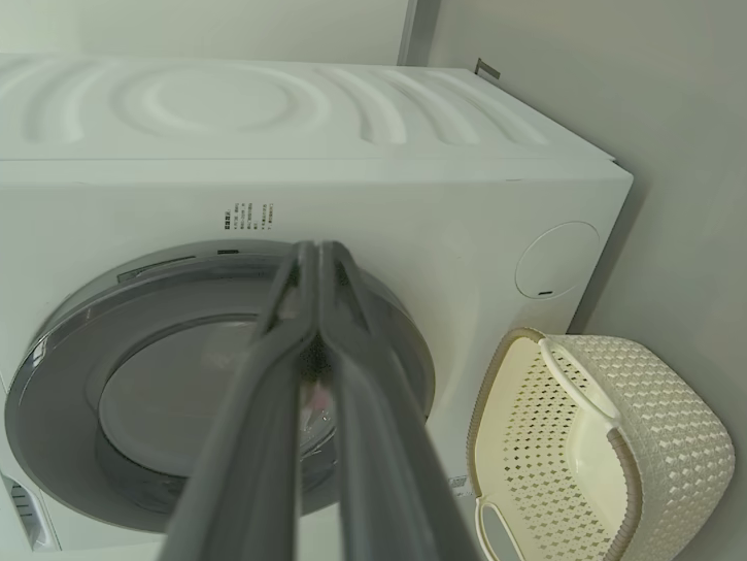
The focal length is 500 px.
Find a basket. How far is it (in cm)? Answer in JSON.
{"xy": [681, 418], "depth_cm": 46.4}
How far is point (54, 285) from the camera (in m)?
0.513
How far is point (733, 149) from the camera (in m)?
0.458
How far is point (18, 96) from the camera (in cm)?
60.7
